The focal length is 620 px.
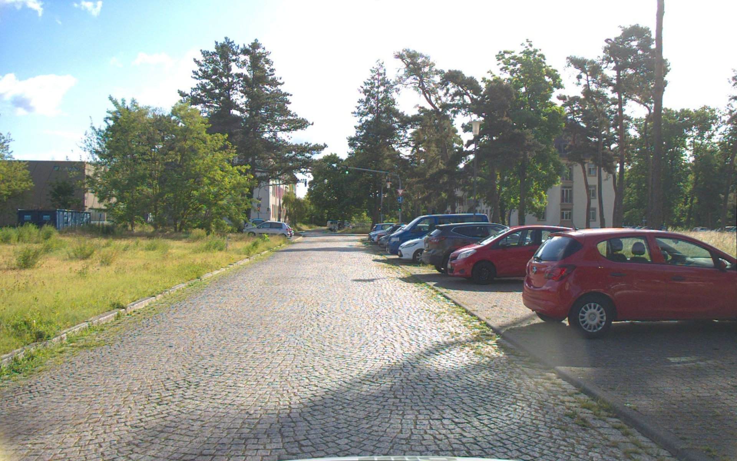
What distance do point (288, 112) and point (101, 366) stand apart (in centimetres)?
6520

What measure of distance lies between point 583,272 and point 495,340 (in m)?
1.54

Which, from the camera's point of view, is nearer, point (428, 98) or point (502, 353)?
point (502, 353)

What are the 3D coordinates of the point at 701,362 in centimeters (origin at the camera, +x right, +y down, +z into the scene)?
(362, 144, 686)

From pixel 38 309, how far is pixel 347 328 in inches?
175

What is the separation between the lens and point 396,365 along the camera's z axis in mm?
6436

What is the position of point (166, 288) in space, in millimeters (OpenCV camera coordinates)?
(-4625, 1299, 13762)

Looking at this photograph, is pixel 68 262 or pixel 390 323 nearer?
pixel 390 323

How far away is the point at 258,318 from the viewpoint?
375 inches

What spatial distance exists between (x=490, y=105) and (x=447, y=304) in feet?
138

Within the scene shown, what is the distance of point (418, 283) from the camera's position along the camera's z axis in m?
16.6

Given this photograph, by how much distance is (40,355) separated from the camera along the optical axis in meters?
7.45

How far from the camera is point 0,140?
7130cm

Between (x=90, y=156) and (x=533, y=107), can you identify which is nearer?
(x=90, y=156)

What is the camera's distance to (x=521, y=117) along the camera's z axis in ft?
197

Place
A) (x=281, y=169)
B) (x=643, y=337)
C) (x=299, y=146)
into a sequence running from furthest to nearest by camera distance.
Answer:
(x=299, y=146) → (x=281, y=169) → (x=643, y=337)

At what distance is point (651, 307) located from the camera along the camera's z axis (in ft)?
28.7

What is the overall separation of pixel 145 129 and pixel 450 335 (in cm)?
4257

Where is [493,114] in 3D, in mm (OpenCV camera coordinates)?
(10930, -9800, 56738)

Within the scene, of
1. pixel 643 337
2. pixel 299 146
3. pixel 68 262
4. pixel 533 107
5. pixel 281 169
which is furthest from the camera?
pixel 299 146

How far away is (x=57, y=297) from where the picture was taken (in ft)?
34.2

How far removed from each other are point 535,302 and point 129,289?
793cm

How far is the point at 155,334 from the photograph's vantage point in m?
8.54
